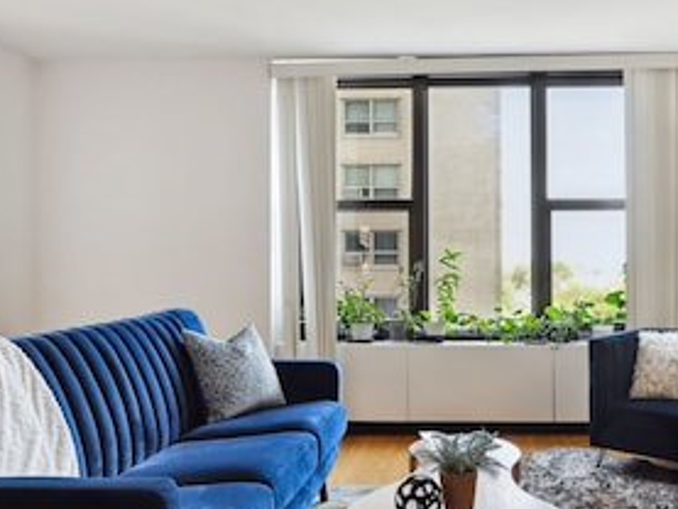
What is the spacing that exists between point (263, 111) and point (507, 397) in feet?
8.04

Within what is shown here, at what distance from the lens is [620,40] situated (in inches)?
180

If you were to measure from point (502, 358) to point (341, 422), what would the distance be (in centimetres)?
173

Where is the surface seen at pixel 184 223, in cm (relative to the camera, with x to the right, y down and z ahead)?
(-99, -19, 535)

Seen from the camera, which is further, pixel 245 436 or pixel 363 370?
pixel 363 370

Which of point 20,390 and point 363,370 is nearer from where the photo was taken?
point 20,390

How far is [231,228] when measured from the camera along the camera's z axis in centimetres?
529

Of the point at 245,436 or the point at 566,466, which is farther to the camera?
the point at 566,466

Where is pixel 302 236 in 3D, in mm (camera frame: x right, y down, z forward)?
(-221, -116, 5247)

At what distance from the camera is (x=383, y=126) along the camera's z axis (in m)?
5.40

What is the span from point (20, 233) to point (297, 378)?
2.53 meters

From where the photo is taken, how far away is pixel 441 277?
5.29m

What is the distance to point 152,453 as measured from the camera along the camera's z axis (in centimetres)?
297

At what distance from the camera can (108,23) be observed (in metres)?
4.60

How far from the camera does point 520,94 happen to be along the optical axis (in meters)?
5.26

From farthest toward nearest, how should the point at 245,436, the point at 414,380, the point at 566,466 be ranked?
the point at 414,380 > the point at 566,466 > the point at 245,436

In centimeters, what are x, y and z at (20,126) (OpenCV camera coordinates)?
(-201, -82, 538)

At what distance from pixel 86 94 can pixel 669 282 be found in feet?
13.1

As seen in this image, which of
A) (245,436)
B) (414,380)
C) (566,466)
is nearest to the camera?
(245,436)

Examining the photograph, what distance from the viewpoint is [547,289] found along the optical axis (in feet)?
16.9

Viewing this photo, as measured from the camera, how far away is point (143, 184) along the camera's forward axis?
5404mm

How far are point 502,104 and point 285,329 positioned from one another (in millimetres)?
2108

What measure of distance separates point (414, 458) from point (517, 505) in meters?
0.54
